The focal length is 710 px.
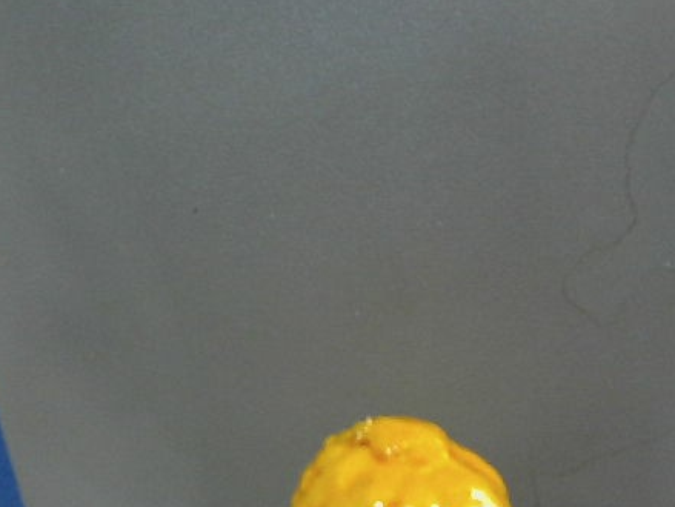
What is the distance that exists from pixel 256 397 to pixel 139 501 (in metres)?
0.043

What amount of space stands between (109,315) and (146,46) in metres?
0.069

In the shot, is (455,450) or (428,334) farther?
(428,334)

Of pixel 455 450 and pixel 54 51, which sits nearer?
pixel 455 450

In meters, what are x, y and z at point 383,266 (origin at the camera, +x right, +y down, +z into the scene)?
(0.012, 0.003, 0.178)

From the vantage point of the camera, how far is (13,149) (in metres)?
0.182

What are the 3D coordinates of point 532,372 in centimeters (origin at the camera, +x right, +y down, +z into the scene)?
(4.9, 3.0, 17.8)

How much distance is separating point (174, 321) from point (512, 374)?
87mm

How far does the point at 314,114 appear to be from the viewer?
0.176 meters

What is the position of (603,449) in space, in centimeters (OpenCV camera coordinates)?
(6.7, 4.9, 17.8)

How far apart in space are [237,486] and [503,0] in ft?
0.457

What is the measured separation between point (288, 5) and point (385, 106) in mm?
34

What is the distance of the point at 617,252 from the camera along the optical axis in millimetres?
174

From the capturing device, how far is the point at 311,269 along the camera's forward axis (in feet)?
0.589

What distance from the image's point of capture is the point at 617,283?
174 millimetres

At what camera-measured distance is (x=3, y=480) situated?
0.191m

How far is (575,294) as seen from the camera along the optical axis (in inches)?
6.90

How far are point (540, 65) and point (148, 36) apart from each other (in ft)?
0.316

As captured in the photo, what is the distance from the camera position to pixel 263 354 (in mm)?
182

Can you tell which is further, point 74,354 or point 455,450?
point 74,354

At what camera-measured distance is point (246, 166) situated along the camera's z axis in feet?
0.585
